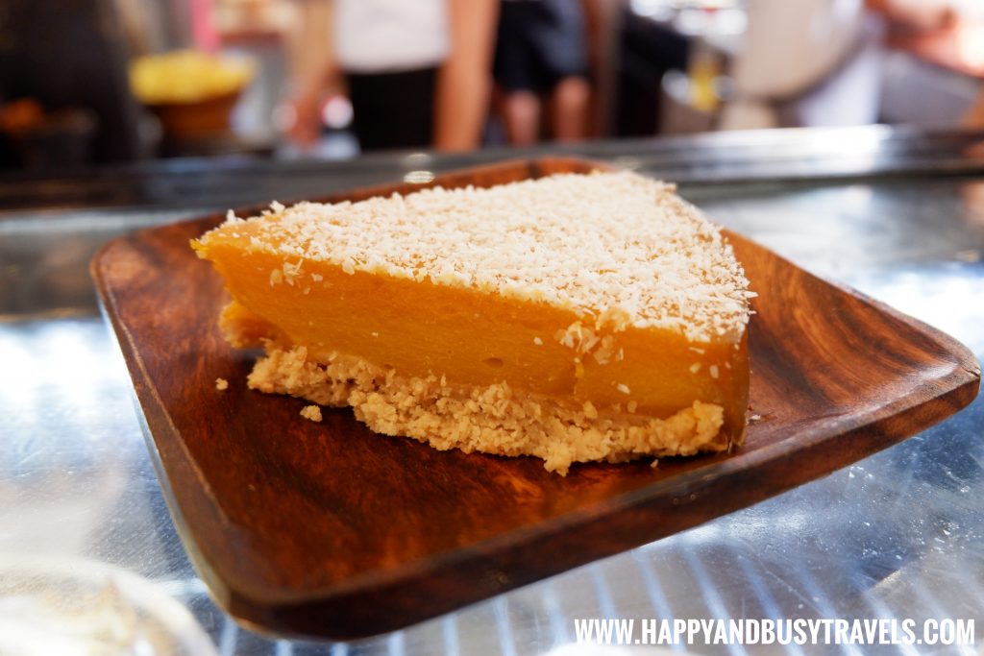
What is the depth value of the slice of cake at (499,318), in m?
0.236
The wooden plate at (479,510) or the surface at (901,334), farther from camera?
surface at (901,334)
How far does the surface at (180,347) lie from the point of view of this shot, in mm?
266
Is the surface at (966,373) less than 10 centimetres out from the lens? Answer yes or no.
No
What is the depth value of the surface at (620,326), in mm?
225
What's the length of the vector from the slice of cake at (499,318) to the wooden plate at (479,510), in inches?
1.7
